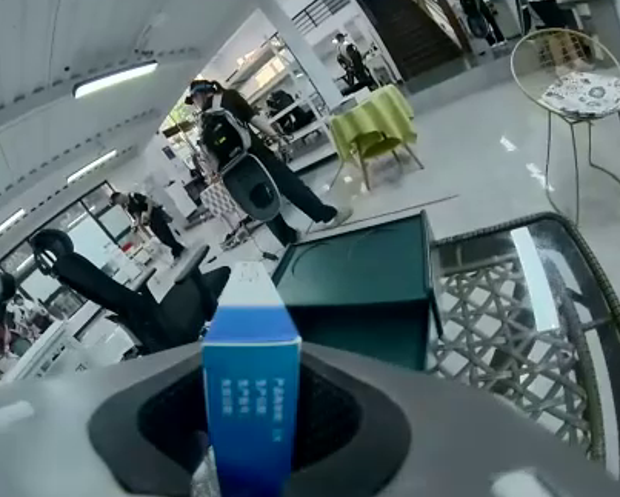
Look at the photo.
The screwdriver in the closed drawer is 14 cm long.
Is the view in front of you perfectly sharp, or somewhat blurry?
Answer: Somewhat blurry
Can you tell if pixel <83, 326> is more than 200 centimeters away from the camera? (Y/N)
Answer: Y
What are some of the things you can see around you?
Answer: A blue and white box, a dark green box, a glass-topped table, chairs, a cloth-covered table and several people.
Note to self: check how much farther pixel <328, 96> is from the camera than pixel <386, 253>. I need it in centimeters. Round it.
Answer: Roughly 270 centimeters farther from the camera.
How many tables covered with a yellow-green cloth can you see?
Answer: One
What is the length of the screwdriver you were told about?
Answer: 14 cm
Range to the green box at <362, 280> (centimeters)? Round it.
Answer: Its depth is about 29 centimeters.
